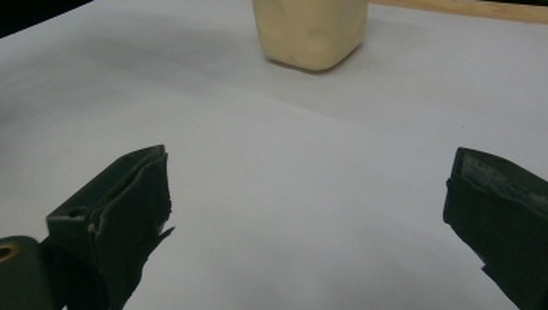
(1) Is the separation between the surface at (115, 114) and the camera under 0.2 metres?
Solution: nope
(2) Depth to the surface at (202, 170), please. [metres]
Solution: around 0.230 metres
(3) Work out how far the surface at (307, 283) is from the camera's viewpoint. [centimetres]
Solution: around 16.5 centimetres
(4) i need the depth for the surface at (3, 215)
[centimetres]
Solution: around 22.2 centimetres
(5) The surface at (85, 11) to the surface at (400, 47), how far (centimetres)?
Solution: around 46.9 centimetres
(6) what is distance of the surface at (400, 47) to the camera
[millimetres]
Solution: around 315 millimetres
